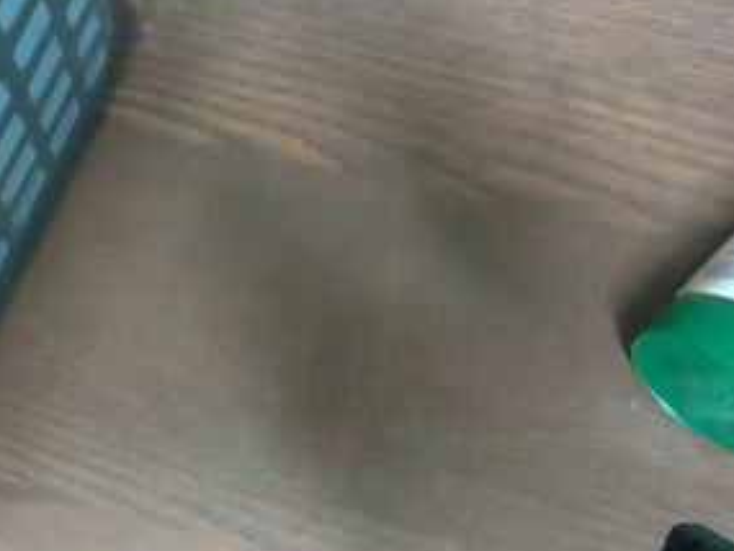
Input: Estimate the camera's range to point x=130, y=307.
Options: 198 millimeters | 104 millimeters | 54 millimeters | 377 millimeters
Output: 377 millimeters
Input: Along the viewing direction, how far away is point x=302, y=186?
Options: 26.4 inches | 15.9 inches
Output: 15.9 inches
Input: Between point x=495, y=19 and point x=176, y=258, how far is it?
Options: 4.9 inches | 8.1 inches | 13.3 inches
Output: 8.1 inches
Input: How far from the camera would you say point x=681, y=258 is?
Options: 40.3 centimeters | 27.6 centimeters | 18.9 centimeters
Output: 40.3 centimeters
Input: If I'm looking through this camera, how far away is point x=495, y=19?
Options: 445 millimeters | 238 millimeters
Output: 445 millimeters
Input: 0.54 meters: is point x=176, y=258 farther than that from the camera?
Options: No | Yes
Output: No
